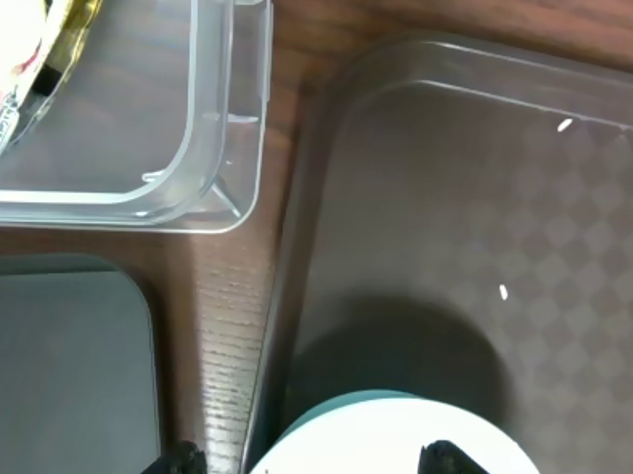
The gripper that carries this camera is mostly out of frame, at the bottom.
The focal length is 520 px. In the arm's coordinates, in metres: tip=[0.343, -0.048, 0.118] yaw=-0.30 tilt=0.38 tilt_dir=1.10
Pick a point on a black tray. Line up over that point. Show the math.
Black tray: at (550, 264)
Where the gripper would land: (285, 340)
Error right in the picture ≈ 0.112 m
Error up in the picture ≈ 0.034 m
Picture right, in the arm's axes = (cos(yaw), sin(yaw)) = (cos(-0.30), sin(-0.30)) = (0.955, -0.296)
Picture up, in the arm's axes = (-sin(yaw), cos(yaw)) = (0.296, 0.955)
Move = error right × picture right + error up × picture up = 0.112 × (0.955, -0.296) + 0.034 × (0.296, 0.955) = (0.117, -0.001) m
Target = tip + move = (0.343, -0.048) + (0.117, -0.001) = (0.460, -0.049) m
Length of the move = √(0.117² + (-0.001)²) = 0.117 m
Lined up to begin with (within 0.02 m)? 0.117 ≥ 0.02, so no
